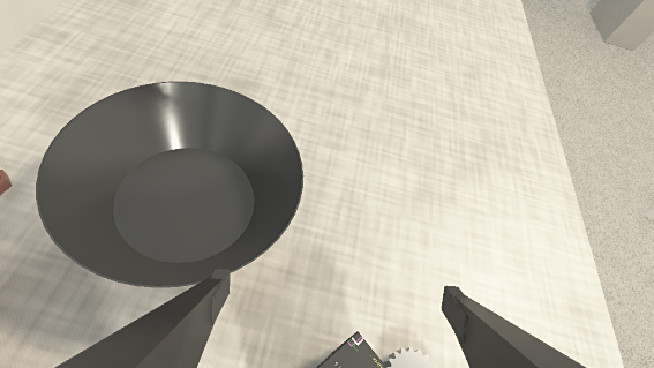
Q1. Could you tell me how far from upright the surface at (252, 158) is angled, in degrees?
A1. 37

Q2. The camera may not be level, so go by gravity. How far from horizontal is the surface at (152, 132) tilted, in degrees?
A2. 53

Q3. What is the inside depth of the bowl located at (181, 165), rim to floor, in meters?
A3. 0.042

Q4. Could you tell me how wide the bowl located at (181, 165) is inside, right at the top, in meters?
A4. 0.158

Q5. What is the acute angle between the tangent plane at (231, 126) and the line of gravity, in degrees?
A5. 36

